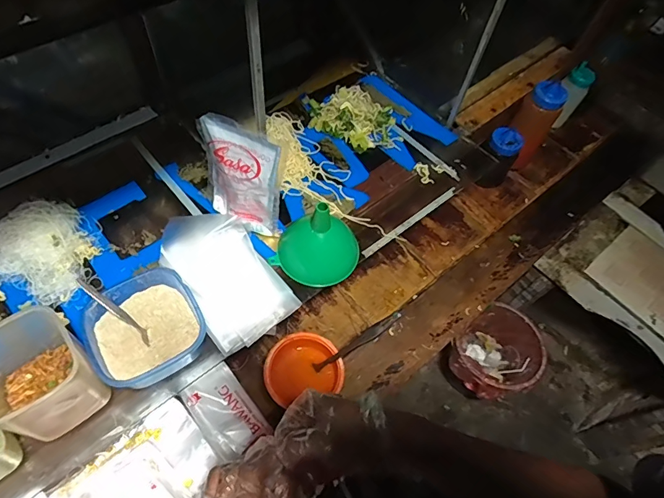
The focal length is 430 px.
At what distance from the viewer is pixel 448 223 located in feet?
2.73

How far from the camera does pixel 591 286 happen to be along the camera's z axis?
117.1 centimetres

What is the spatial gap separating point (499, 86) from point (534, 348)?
0.94 m

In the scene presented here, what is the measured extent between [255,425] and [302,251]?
0.819 ft

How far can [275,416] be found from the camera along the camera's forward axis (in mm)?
619

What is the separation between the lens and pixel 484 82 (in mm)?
841

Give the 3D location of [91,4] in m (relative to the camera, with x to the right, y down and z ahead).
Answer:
(-0.277, -0.283, 0.485)

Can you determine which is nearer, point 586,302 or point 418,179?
point 418,179

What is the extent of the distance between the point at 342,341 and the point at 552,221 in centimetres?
48.0

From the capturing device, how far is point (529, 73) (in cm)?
87.8

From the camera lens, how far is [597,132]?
1.04m

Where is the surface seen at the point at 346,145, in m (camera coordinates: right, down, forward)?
(0.023, -0.172, 0.719)

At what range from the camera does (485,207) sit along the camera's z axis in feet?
2.80

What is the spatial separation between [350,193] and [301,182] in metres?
0.08

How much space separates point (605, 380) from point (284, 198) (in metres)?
1.54

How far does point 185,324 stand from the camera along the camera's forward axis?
507 millimetres

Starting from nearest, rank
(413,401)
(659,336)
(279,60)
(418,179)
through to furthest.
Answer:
(418,179)
(279,60)
(659,336)
(413,401)

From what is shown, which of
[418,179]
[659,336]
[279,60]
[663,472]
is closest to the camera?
[663,472]

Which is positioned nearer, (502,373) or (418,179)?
(418,179)

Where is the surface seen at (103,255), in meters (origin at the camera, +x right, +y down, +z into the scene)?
(-0.308, 0.009, 0.570)

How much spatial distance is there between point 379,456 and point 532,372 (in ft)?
3.81

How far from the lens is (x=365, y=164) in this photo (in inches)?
27.80

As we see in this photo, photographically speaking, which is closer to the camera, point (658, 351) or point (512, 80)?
point (512, 80)
